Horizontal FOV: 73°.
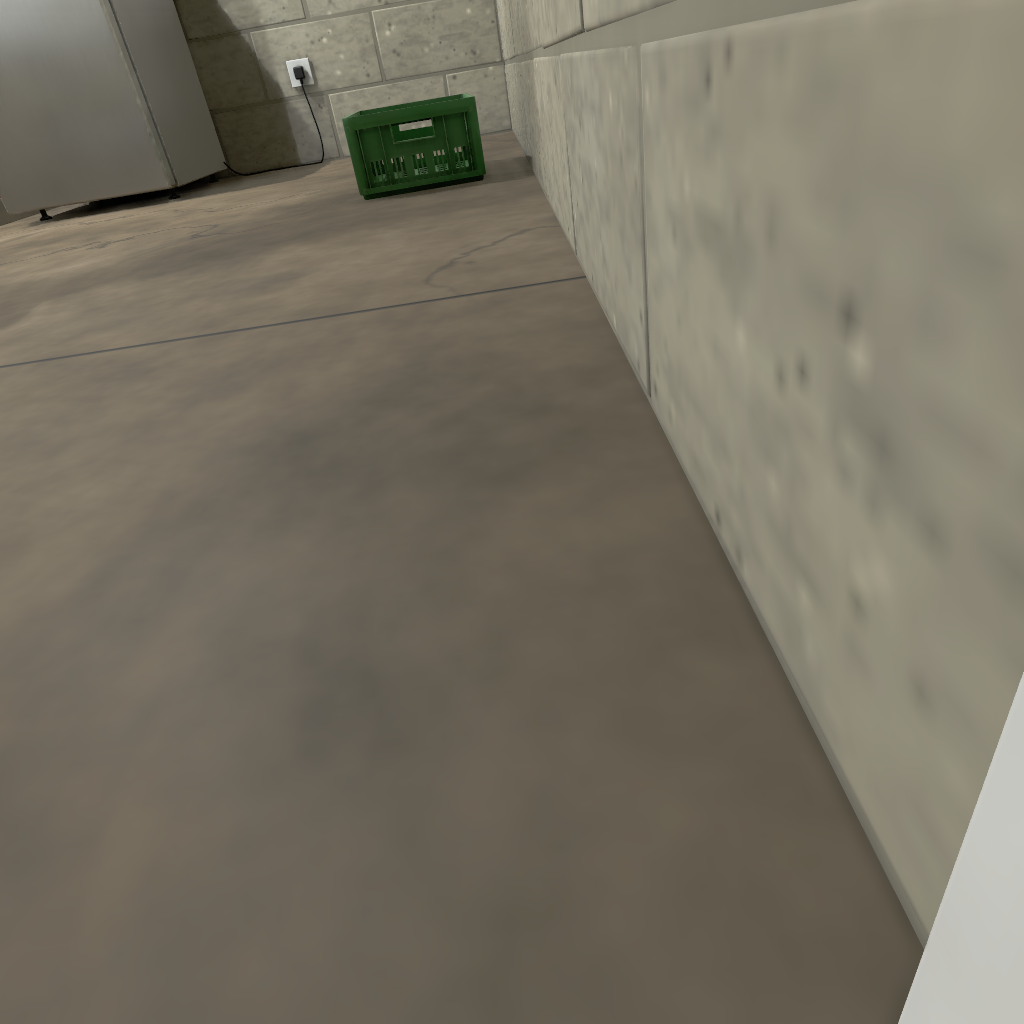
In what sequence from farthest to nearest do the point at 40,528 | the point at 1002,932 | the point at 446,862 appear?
the point at 40,528
the point at 446,862
the point at 1002,932

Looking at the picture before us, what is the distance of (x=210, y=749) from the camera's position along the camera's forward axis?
0.942ft

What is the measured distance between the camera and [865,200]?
0.16 meters

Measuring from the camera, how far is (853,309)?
177 mm

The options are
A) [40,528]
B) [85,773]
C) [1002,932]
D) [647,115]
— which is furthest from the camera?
[40,528]

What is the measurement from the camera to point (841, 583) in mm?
208

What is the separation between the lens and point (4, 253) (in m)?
1.75

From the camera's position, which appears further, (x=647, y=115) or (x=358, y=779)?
(x=647, y=115)

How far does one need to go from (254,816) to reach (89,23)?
2548 millimetres

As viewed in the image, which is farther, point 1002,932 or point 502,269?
point 502,269

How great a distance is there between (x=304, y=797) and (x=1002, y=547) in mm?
236

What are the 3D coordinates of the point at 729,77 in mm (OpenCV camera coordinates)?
(76, -152, 243)

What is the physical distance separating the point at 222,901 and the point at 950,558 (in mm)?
239

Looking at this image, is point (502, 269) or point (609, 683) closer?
point (609, 683)

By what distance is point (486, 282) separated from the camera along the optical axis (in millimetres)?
850

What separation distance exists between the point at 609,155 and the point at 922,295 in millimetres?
432

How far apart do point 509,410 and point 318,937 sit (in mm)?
378

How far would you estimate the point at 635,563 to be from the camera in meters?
0.35

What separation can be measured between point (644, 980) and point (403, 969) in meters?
0.07

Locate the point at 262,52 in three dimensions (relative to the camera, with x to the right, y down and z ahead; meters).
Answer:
(-0.911, -1.678, 2.542)

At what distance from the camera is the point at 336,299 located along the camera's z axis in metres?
0.89

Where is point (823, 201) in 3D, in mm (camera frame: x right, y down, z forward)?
(83, -83, 185)

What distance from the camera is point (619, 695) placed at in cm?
28.1
